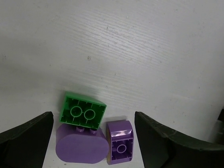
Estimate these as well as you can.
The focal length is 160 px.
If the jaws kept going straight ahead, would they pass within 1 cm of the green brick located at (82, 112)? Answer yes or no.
No.

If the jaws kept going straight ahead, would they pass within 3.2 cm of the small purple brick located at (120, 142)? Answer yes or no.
No.

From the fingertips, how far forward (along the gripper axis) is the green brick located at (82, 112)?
Approximately 0.019 m.

